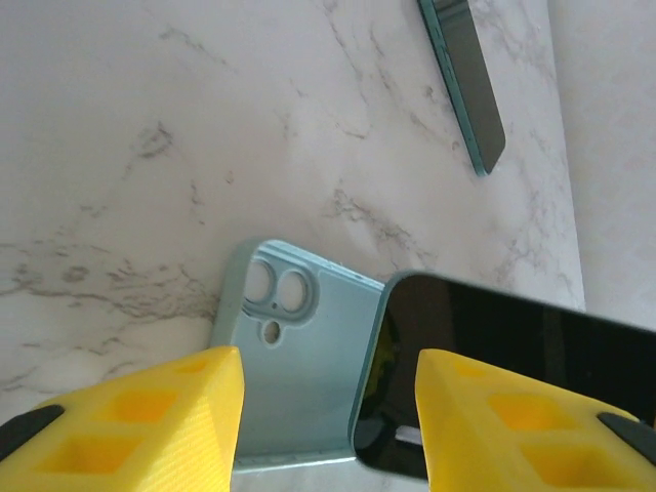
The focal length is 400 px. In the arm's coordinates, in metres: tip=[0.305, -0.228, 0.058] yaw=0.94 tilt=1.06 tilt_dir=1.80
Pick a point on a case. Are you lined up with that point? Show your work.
Case: at (297, 359)
Spot straight below the gripper: (213, 357)
Gap right in the image ≈ 0.038 m
Gap up in the image ≈ -0.002 m
Image right, in the arm's axes = (cos(yaw), sin(yaw)) = (cos(0.94), sin(0.94)) = (0.590, 0.808)
Image up, in the arm's axes = (-sin(yaw), cos(yaw)) = (-0.808, 0.590)
Move = gap right × image right + gap up × image up = 0.038 × (0.590, 0.808) + (-0.002) × (-0.808, 0.590) = (0.024, 0.030) m
Goal = tip + move = (0.305, -0.228) + (0.024, 0.030) = (0.329, -0.198) m
Length of the move = √(0.024² + 0.030²) = 0.038 m
Lined up (within 0.02 m)? 0.038 ≥ 0.02, so no
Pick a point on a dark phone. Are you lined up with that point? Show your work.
Dark phone: at (492, 343)
Spot straight below the gripper: (213, 357)
Gap right in the image ≈ 0.072 m
Gap up in the image ≈ 0.004 m
Image right, in the arm's axes = (cos(yaw), sin(yaw)) = (cos(0.94), sin(0.94)) = (0.590, 0.808)
Image up, in the arm's axes = (-sin(yaw), cos(yaw)) = (-0.808, 0.590)
Move = gap right × image right + gap up × image up = 0.072 × (0.590, 0.808) + 0.004 × (-0.808, 0.590) = (0.039, 0.061) m
Goal = tip + move = (0.305, -0.228) + (0.039, 0.061) = (0.344, -0.167) m
Length of the move = √(0.039² + 0.061²) = 0.072 m
Lined up (within 0.02 m)? 0.072 ≥ 0.02, so no
